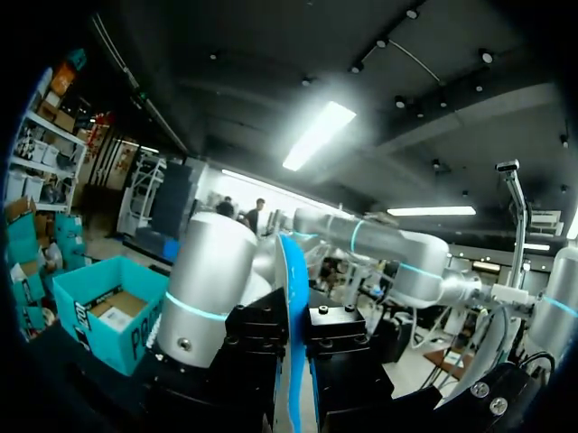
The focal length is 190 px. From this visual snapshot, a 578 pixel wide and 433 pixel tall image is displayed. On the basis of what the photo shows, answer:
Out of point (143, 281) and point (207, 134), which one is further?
point (207, 134)

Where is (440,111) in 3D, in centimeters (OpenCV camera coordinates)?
(148.7, -112.5, 126.5)

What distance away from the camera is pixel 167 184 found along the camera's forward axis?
62.83 inches

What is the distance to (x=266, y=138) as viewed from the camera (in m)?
3.407

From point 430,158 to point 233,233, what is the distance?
10.900 ft

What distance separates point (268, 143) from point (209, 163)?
1934 mm

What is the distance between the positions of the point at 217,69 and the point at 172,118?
175.1 cm

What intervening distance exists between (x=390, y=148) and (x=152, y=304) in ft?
9.197

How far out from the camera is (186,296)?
0.539ft

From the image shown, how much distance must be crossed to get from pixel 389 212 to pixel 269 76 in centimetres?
404.0

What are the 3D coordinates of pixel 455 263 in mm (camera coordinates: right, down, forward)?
(4946, 1296, 4191)

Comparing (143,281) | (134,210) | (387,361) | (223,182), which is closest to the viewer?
(143,281)

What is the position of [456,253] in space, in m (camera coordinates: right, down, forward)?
(5.166, 1.001, 4.388)

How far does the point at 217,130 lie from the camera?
3584mm

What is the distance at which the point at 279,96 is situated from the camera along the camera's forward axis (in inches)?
88.66

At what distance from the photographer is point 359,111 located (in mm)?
2123

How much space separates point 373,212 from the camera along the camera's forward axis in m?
4.999

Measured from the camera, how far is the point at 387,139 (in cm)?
215.1

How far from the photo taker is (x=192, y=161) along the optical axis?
435.4 centimetres

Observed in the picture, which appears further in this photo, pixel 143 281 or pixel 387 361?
pixel 387 361

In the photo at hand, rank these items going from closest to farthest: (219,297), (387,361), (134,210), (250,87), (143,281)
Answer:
(219,297) → (143,281) → (387,361) → (250,87) → (134,210)

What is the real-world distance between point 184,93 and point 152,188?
2.117 metres

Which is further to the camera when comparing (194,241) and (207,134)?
(207,134)
